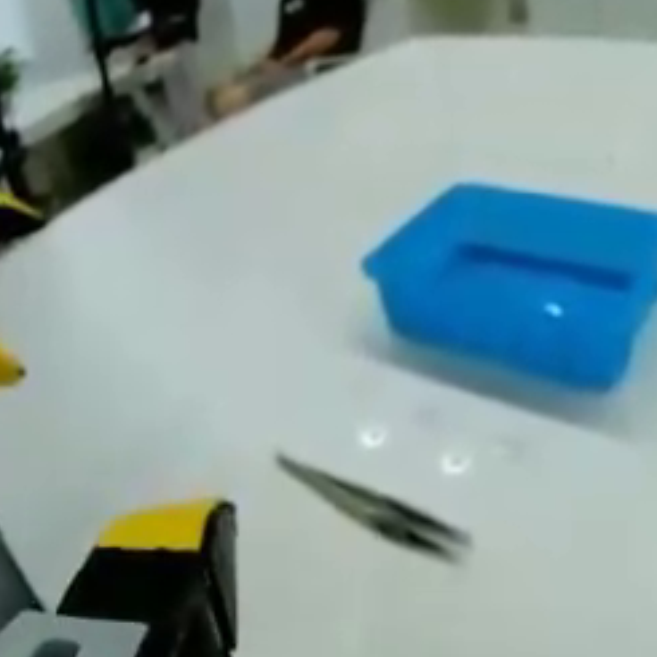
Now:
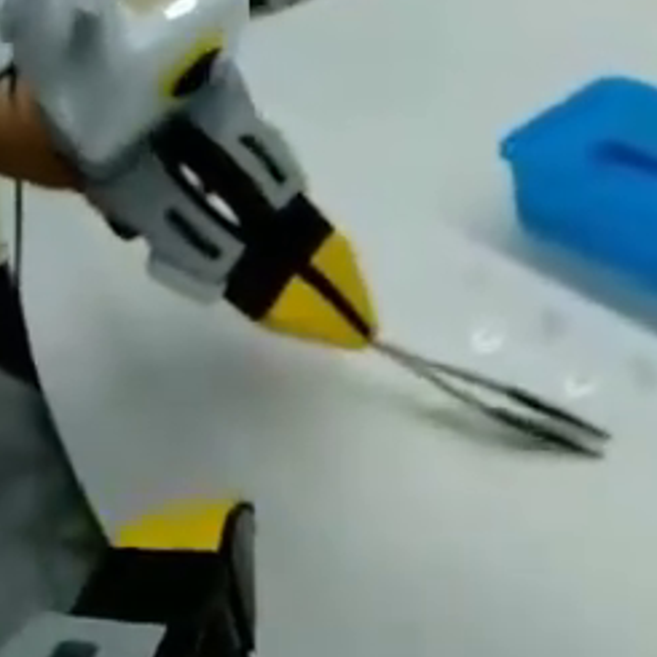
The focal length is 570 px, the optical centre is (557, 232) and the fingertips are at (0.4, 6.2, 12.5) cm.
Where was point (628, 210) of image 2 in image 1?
[483, 303]
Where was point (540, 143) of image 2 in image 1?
[398, 257]
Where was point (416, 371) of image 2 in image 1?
[308, 483]
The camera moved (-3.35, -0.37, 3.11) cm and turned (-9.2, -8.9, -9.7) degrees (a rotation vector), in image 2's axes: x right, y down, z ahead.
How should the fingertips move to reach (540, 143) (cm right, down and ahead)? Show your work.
Match in image 1: (398, 257)
Lens distortion: too large to triangulate
Depth by eye: about 33.9 cm
Right of the camera = (x - centre x) * depth / focal length = (540 - 557) * 33.9 / 570 = -1.0 cm
Down from the camera = (y - centre y) * depth / focal length = (143 - 232) * 33.9 / 570 = -5.3 cm
Offset = (right, down, depth) - fingertips = (-1.0, -5.3, 33.9) - (0.4, 6.2, 12.5) = (-1.4, -11.5, 21.4) cm
Between the fingers? no
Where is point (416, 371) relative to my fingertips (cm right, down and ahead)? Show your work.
Match in image 1: (308, 483)
Lens distortion: too large to triangulate
Depth by eye: about 25.2 cm
Right of the camera: about -6.5 cm
Down from the camera: about 6.4 cm
Offset = (right, down, depth) - fingertips = (-6.5, 6.4, 25.2) - (0.4, 6.2, 12.5) = (-6.9, 0.2, 12.7) cm
Between the fingers? no
